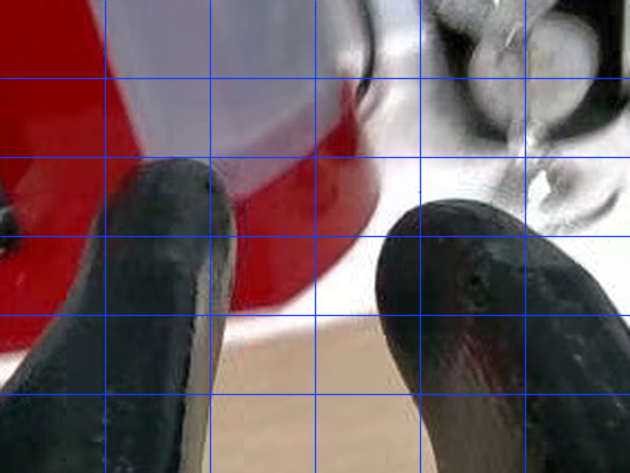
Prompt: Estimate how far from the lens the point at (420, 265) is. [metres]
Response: 0.09m.

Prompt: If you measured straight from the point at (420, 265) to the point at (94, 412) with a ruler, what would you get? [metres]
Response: 0.04m.

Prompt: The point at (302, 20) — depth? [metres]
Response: 0.38m.

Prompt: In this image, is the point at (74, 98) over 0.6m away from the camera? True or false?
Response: False.

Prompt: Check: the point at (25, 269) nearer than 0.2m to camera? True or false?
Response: False.

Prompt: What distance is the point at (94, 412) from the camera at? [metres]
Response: 0.06m.

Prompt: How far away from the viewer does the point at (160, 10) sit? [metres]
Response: 0.32m.

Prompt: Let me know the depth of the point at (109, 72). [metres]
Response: 0.33m.

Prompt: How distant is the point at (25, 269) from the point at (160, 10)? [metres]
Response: 0.12m.

